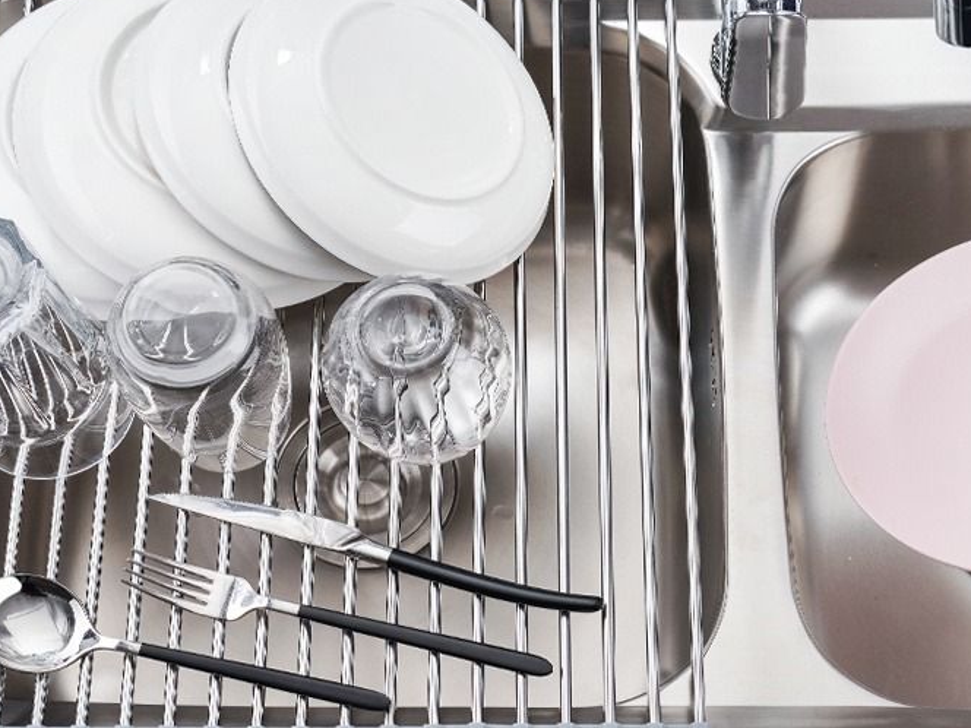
Prompt: What length does the fork have in inches? Digits only.
Response: 8.3

Prompt: What is the longest measurement of the knife in inches? Digits only.
Response: 8.8

Prompt: What distance is the knife from the camera at in inches? Digits only.
Response: 37.0

